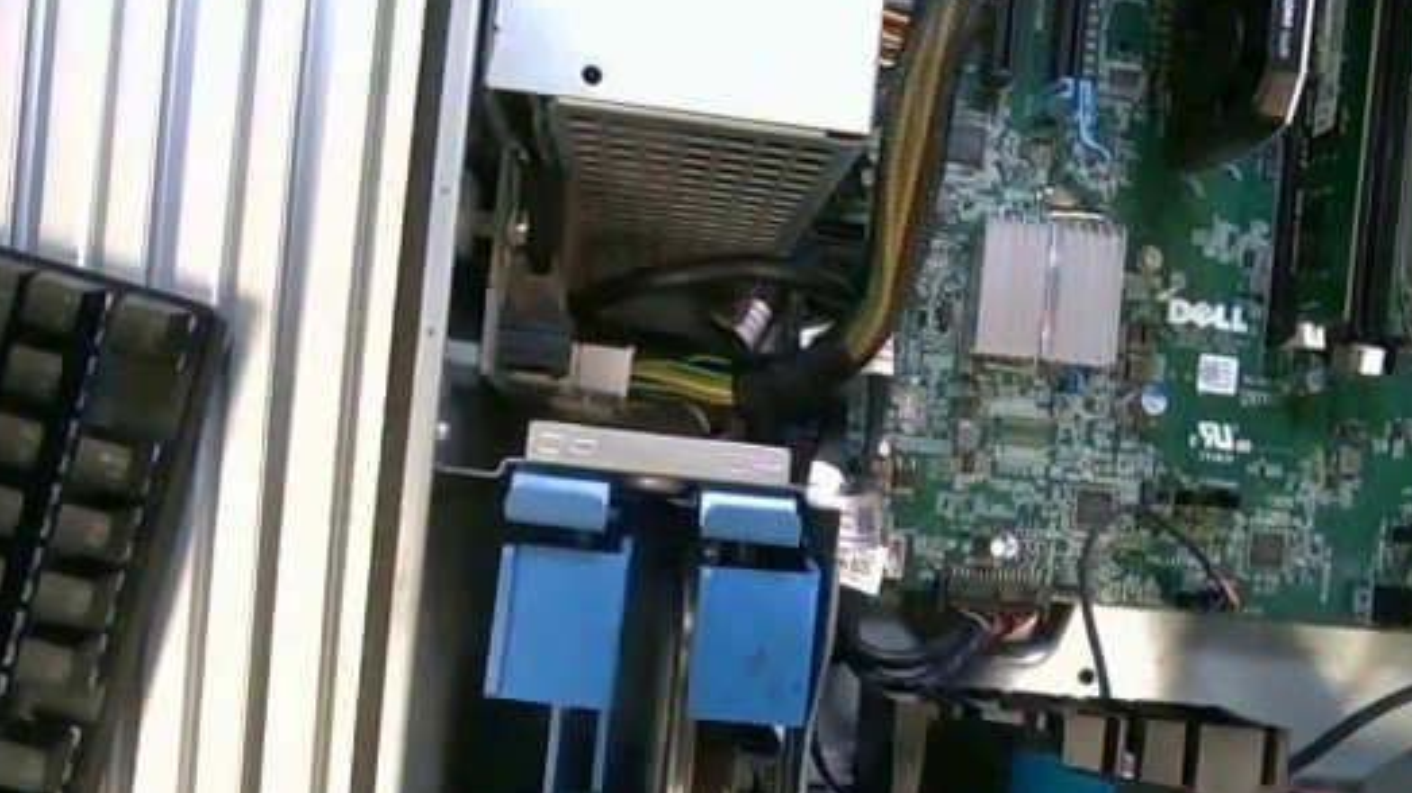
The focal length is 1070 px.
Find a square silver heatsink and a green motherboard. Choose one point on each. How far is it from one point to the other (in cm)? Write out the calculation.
Square silver heatsink: at (1048, 281), depth ≈ 31.8 cm
Green motherboard: at (1402, 497), depth ≈ 33.9 cm
Offset across the image ≈ 13.8 cm
Depth offset = 33.9 - 31.8 = 2.1 cm
Total distance = √(offset across the image² + depth offset²) = √(13.8² + 2.1²) = 14.0 cm
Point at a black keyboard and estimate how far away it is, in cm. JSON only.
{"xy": [22, 389], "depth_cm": 28.9}
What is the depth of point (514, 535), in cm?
18.5
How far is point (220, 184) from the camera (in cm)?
32.8
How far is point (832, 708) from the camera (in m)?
0.333
